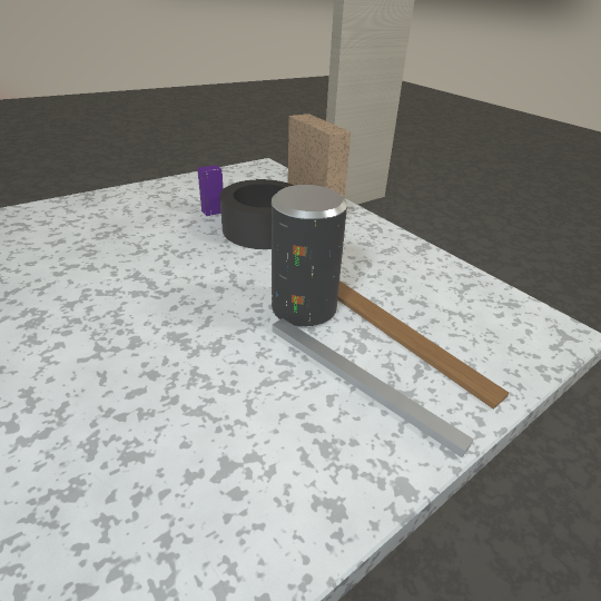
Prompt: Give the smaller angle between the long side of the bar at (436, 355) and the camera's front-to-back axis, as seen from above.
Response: around 40°

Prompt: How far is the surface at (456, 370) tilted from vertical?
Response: around 89°

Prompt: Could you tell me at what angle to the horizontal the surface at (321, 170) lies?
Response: around 90°

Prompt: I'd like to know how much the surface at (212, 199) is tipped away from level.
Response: around 90°

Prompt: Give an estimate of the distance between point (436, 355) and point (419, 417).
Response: around 8 cm

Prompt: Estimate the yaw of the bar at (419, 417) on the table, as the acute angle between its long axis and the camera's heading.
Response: around 48°

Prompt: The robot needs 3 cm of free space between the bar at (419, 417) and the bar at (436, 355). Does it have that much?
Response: yes

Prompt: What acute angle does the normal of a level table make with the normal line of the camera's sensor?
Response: around 54°

